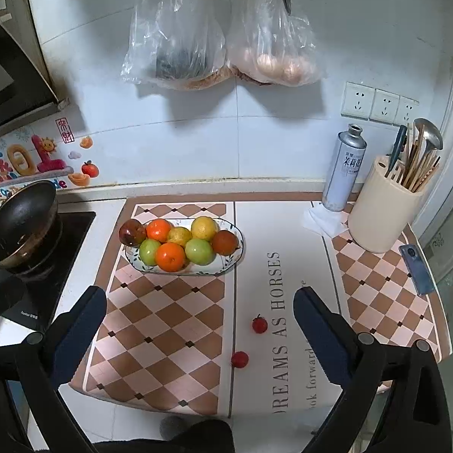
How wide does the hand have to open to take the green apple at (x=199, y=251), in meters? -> 0.055 m
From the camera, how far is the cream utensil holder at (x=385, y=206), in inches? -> 15.4 in
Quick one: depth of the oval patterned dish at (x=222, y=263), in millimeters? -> 514 mm
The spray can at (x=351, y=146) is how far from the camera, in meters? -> 0.441 m
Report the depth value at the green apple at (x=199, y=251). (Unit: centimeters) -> 48.6 cm
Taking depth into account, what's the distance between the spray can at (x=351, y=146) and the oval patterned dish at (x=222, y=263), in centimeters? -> 40.8 cm
